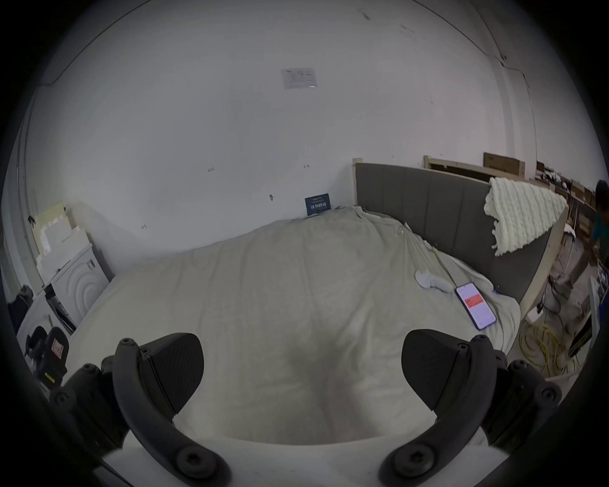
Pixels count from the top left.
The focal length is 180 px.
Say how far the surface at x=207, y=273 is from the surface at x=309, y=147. ~97.2 cm
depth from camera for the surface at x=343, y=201 ~130.9 cm
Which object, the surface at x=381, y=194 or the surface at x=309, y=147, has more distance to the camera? The surface at x=309, y=147
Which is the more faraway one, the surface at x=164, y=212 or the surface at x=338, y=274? The surface at x=164, y=212
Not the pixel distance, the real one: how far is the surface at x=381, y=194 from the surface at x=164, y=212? ~139.6 cm
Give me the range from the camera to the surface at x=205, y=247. ~106.7 cm
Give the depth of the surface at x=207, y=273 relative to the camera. ~75.5 cm
